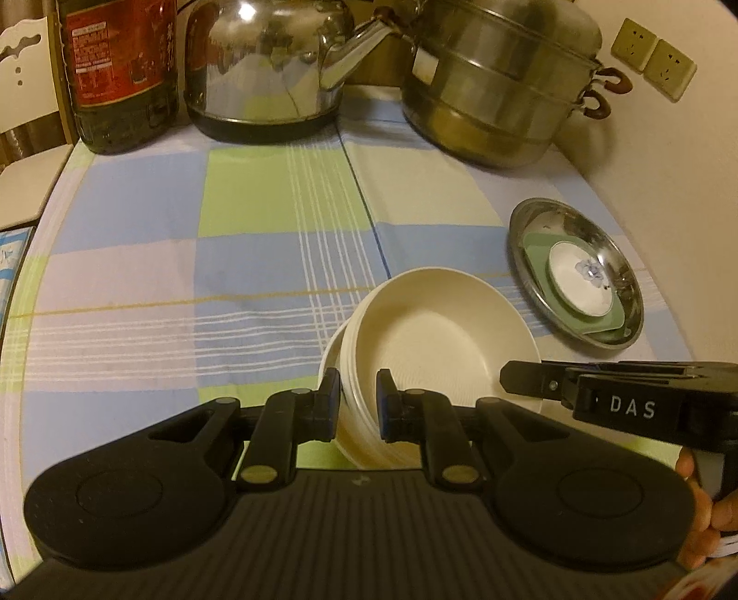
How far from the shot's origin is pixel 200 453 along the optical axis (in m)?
0.063

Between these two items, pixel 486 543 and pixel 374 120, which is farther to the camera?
pixel 374 120

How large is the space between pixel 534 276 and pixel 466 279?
0.194 meters

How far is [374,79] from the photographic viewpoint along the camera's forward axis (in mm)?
536

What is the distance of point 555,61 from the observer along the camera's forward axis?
300 mm

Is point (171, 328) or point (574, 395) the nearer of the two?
point (574, 395)

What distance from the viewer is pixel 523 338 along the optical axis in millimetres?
189

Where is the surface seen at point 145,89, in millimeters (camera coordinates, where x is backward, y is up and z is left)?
(-298, 245, 258)

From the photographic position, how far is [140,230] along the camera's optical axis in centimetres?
29.1

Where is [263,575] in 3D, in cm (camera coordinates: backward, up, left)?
(-3.5, -4.0, 1.4)

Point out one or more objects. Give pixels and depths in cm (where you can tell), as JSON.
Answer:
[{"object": "steamer pot", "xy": [498, 78], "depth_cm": 33.6}, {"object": "cream ribbed bowl", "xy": [438, 341], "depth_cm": 21.0}, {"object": "steel plate", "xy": [567, 216], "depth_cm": 38.7}, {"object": "kettle", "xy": [267, 69], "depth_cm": 32.5}, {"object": "oil bottle", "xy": [120, 69], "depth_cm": 25.2}, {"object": "white bowl", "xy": [329, 357]}]

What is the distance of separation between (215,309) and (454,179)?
33.3 cm

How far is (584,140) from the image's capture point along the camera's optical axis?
1.707 feet

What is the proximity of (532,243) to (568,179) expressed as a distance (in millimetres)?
257

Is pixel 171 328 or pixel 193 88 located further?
pixel 193 88

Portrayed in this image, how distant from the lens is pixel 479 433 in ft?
0.294

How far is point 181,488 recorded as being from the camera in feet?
0.167

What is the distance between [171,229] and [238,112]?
17.0cm
